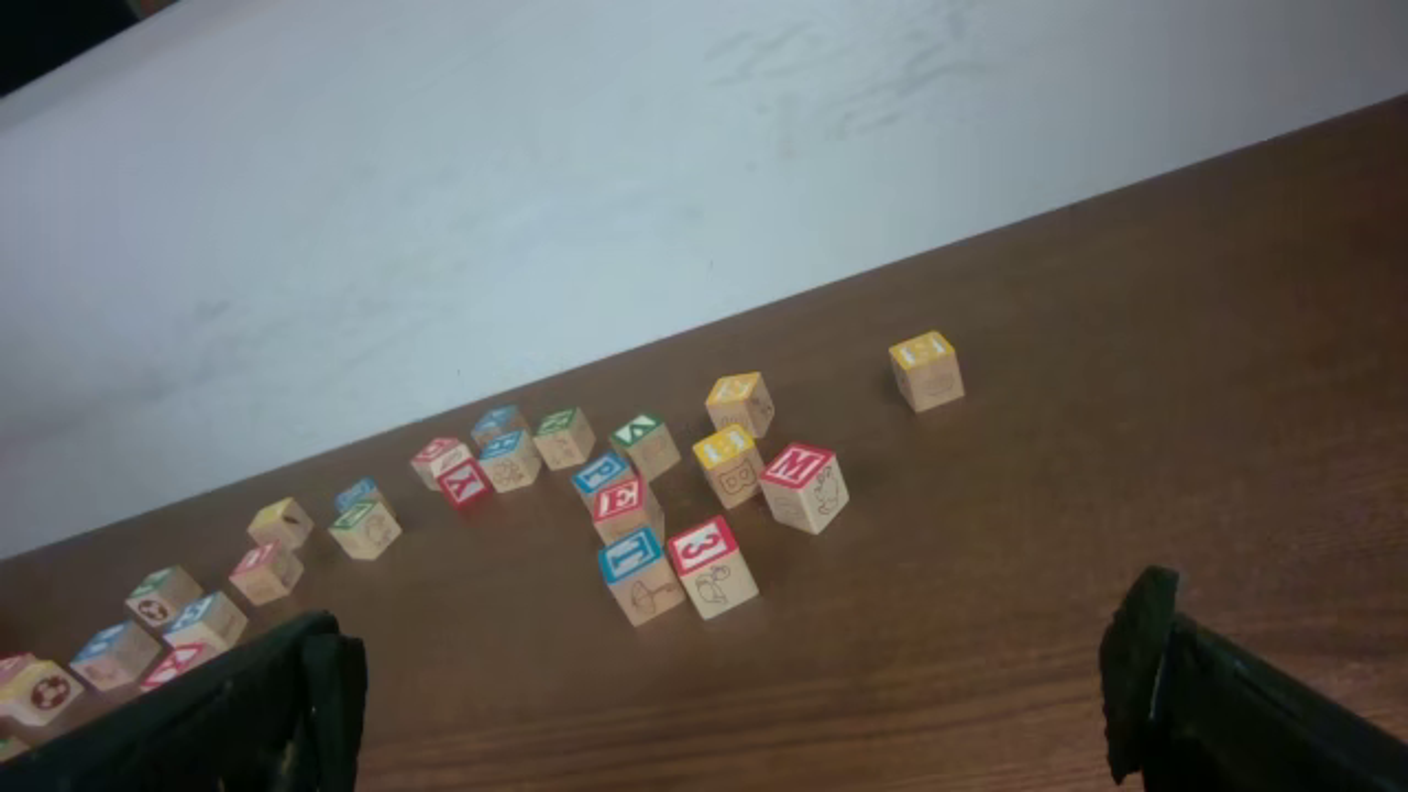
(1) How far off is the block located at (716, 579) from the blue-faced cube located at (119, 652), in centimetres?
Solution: 44.9 centimetres
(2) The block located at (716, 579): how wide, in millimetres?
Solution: Best guess: 30 millimetres.
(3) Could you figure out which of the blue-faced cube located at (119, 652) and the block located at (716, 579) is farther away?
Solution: The blue-faced cube lies farther out.
